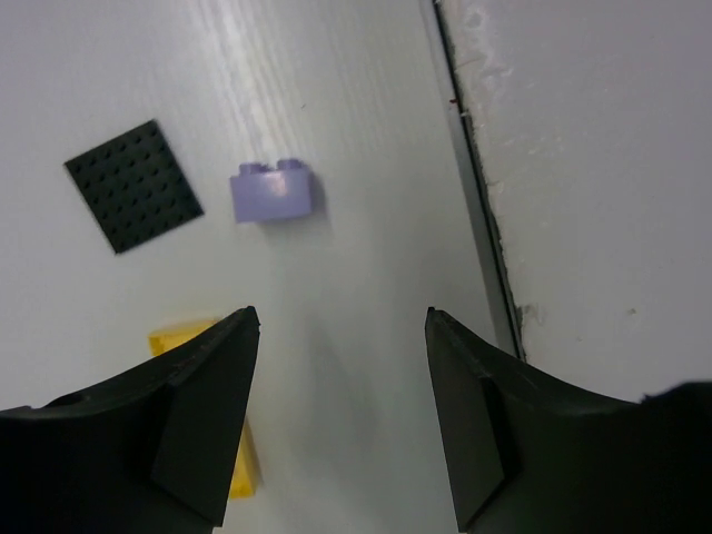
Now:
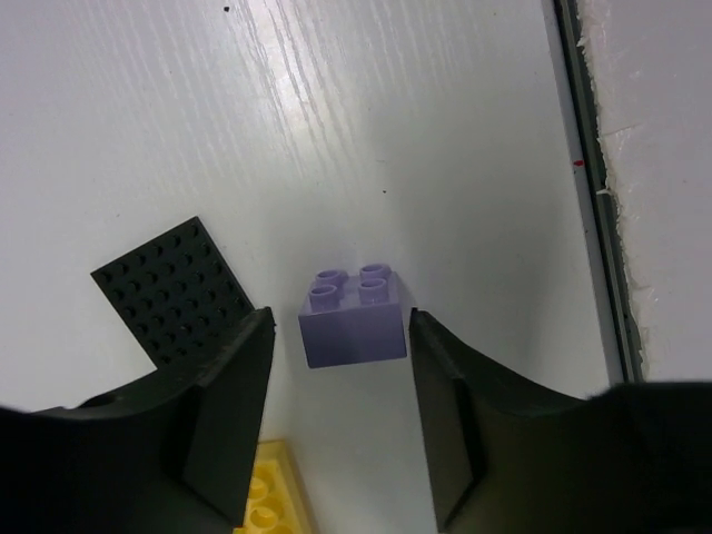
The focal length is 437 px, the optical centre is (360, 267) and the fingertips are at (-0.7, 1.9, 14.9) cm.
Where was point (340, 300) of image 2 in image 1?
[264, 171]
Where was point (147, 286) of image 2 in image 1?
[110, 177]
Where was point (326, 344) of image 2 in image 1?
[251, 201]
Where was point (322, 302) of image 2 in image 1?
[249, 170]
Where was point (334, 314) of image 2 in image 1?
[258, 176]
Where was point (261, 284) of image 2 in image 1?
[204, 178]
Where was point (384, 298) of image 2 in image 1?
[296, 166]
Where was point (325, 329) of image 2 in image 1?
[250, 189]
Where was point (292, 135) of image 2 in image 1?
[234, 59]
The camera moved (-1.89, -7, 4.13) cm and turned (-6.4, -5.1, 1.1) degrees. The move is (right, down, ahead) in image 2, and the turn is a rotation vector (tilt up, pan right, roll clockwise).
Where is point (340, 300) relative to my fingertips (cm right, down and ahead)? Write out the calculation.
Same point in image 1: (264, 171)
Lens distortion: small
With the camera's turn undone = (264, 171) rotated by (6.4, 5.1, -1.1) degrees = (299, 122)
Parallax in y = 122 - 300 = -178 px
Pixels from centre = 122 - 267 = -145 px
Depth = (focal length * move down - pixels from centre * move ahead) / parallax = (437 * (-7) - (-145) * 4.13) / (-178) = (-3059 - (-598.85)) / (-178) = -2460.15 / (-178) = 13.8 cm
Right of the camera = (x - centre x) * depth / focal length = (340 - 360) * 13.8 / 437 = -0.6 cm
Down from the camera = (y - centre y) * depth / focal length = (300 - 267) * 13.8 / 437 = 1.0 cm
From the fingertips = (right, down, depth) - fingertips = (-0.6, 1.0, 13.8) - (-0.7, 1.9, 14.9) = (0.1, -0.9, -1.1) cm
Would closing now pinch that exact spot? maybe
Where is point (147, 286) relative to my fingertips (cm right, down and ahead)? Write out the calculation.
Same point in image 1: (110, 177)
Lens distortion: small
With the camera's turn undone = (110, 177) rotated by (6.4, 5.1, -1.1) degrees = (151, 135)
Parallax in y = 135 - 286 = -151 px
Pixels from centre = 135 - 267 = -132 px
Depth = (focal length * move down - pixels from centre * move ahead) / parallax = (437 * (-7) - (-132) * 4.13) / (-151) = (-3059 - (-545.16)) / (-151) = -2513.84 / (-151) = 16.6 cm
Right of the camera = (x - centre x) * depth / focal length = (147 - 360) * 16.6 / 437 = -8.1 cm
Down from the camera = (y - centre y) * depth / focal length = (286 - 267) * 16.6 / 437 = 0.7 cm
From the fingertips = (right, down, depth) - fingertips = (-8.1, 0.7, 16.6) - (-0.7, 1.9, 14.9) = (-7.4, -1.2, 1.7) cm
Would closing now pinch that exact spot? no
